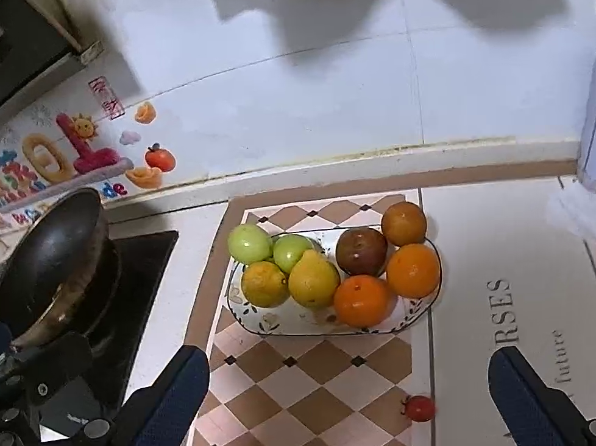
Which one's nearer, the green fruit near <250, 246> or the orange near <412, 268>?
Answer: the orange
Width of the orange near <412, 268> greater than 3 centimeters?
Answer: yep
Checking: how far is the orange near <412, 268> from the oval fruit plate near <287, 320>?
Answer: 17.0 centimeters
